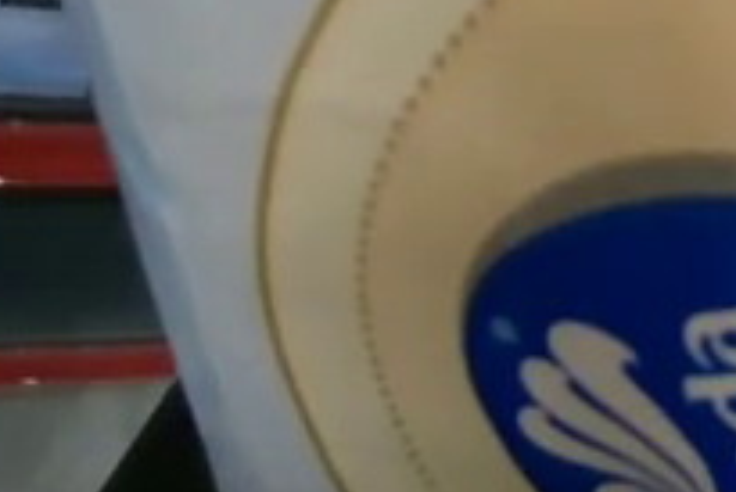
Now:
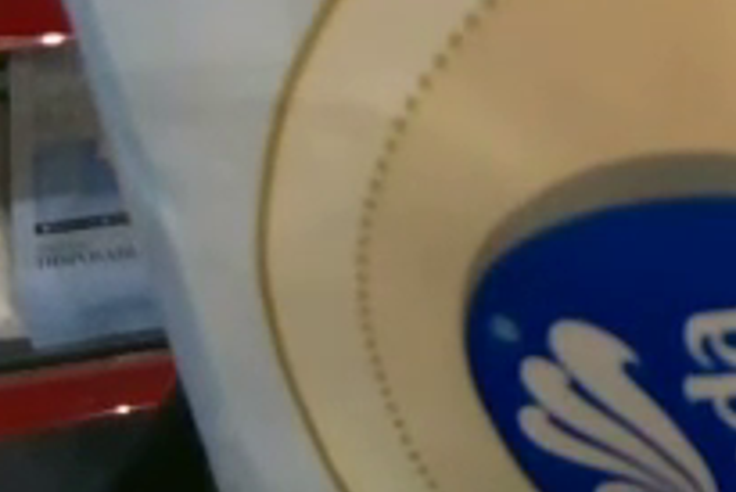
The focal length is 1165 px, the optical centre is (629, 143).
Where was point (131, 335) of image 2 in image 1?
out of view
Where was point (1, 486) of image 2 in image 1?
out of view
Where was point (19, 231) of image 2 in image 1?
out of view
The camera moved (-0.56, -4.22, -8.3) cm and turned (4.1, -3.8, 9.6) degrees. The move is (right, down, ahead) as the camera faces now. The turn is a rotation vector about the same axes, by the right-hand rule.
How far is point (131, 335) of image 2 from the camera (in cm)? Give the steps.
In image 1: out of view, so can't triangulate
Estimated depth ~ 68.9 cm
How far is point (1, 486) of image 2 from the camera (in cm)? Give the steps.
In image 1: out of view, so can't triangulate
Estimated depth ~ 98.8 cm
